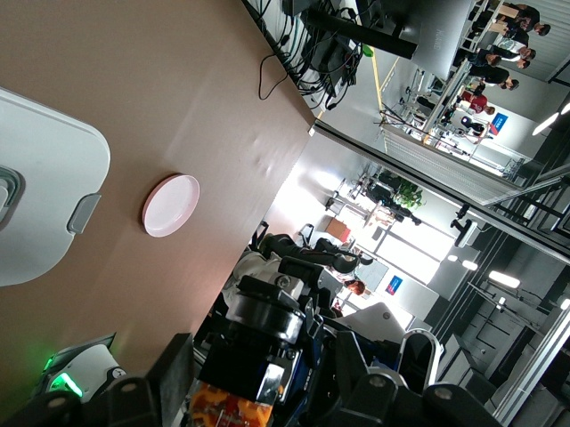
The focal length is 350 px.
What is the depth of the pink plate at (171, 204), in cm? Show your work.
Actual size ≈ 17.9 cm
Opposite edges: (146, 229), (195, 180)
Size in the image = sqrt((195 - 146)^2 + (229 - 180)^2) = 69 px
Distance from the camera = focal length * actual size / size in the image = 350 * 17.9 / 69 = 90.8 cm
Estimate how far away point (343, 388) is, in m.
0.126
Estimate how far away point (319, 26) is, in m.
1.001
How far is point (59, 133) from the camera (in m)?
0.397
